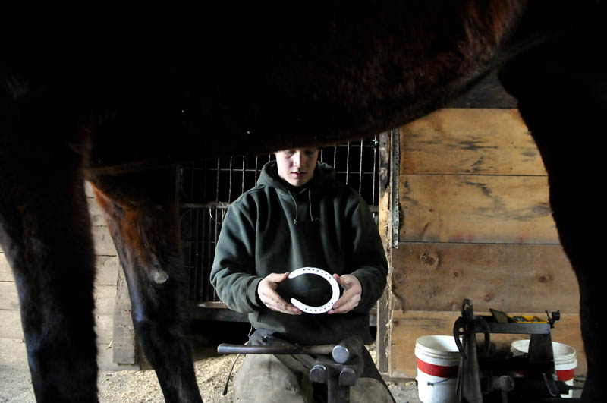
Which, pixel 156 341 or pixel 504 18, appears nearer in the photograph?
pixel 504 18

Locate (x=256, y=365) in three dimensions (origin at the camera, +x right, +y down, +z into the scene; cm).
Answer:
(-12, 42, 120)

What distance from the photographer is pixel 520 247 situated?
206 centimetres

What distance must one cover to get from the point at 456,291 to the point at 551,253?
1.46ft

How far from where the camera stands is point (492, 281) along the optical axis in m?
2.06

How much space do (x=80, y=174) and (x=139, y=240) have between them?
50 cm

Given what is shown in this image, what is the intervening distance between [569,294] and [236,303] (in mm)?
1588

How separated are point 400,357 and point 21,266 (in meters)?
1.77

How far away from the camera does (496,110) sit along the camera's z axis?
2100mm

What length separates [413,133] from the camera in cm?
212

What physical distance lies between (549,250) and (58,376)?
6.54ft

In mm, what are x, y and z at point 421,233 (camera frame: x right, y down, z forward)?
(527, 142, 2088)

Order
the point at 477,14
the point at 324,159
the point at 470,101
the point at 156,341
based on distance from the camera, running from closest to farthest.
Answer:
1. the point at 477,14
2. the point at 156,341
3. the point at 470,101
4. the point at 324,159

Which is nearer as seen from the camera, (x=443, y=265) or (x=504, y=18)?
(x=504, y=18)

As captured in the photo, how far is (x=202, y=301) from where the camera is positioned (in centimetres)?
258

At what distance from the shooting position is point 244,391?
44.4 inches

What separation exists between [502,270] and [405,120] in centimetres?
154

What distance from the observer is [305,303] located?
1.23 metres

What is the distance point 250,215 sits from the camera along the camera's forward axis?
136cm

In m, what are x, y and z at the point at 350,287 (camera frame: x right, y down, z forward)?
(0.11, 0.20, 1.12)

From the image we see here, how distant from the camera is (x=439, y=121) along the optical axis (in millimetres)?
2109

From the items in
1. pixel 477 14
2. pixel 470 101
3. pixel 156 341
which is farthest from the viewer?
pixel 470 101

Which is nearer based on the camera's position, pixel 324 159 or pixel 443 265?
pixel 443 265
